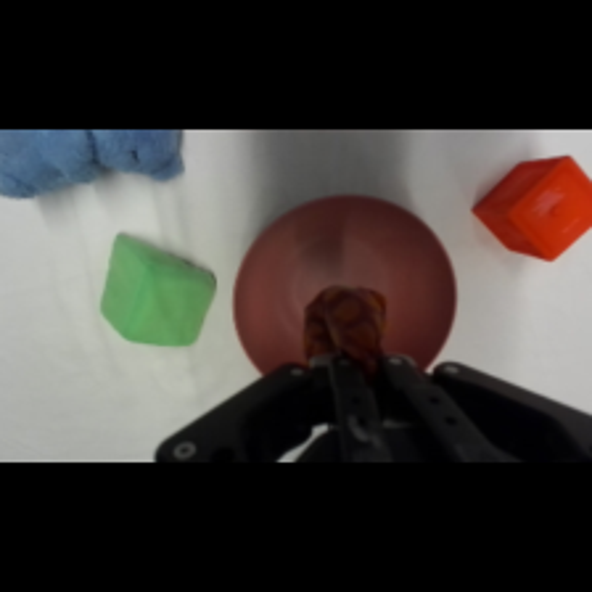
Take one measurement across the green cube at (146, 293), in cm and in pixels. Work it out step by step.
Physical size ≈ 9.4 cm
Edge pixels: (107, 278), (205, 317)
Size in pixels = sqrt((205 - 107)^2 + (317 - 278)^2) = 105 px
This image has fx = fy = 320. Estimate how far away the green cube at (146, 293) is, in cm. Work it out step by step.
Distance from the camera = focal length * physical size / size in pixels = 320 * 9.4 / 105 = 28.6 cm
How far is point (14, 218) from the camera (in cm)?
29.9
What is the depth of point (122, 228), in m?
0.300
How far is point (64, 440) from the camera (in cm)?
36.7
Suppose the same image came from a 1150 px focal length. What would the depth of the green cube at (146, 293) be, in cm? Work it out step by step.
Distance from the camera = focal length * physical size / size in pixels = 1150 * 9.4 / 105 = 103.0 cm
